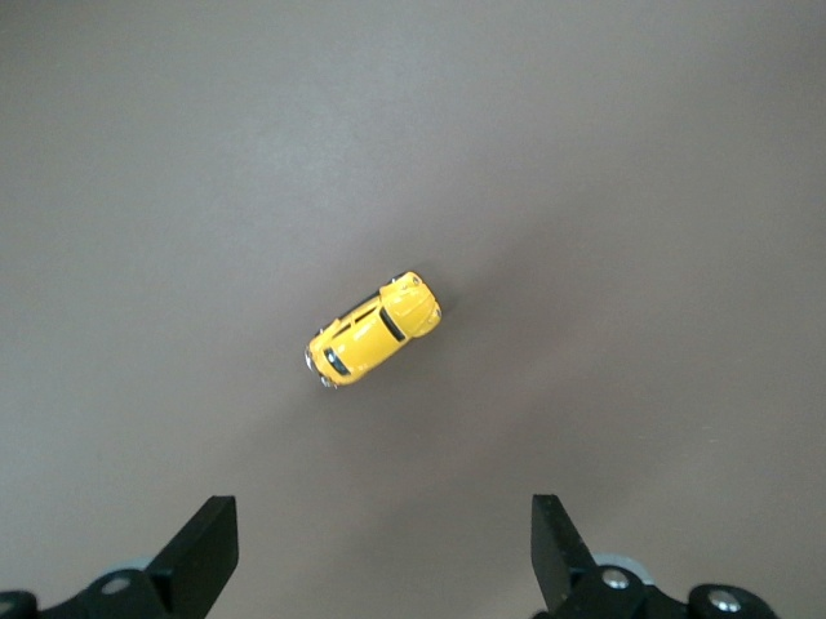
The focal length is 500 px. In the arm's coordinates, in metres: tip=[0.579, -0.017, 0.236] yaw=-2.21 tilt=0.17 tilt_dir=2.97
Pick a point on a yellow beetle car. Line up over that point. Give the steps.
Yellow beetle car: pixel (376, 329)
Going straight down, the gripper lands at: (380, 329)
Offset right in the picture ≈ -0.003 m
Offset up in the picture ≈ 0.000 m
Picture right, in the arm's axes = (cos(yaw), sin(yaw)) = (cos(-2.21), sin(-2.21)) = (-0.597, -0.803)
Picture up, in the arm's axes = (-sin(yaw), cos(yaw)) = (0.803, -0.597)
Move = offset right · picture right + offset up · picture up = -0.003 · (-0.597, -0.803) + 0.000 · (0.803, -0.597) = (0.002, 0.002) m
Target = tip + move = (0.579, -0.017) + (0.002, 0.002) = (0.581, -0.015) m
Length of the move = √(0.002² + 0.002²) = 0.003 m
Lined up already (within 0.02 m)? 0.003 < 0.02, so yes
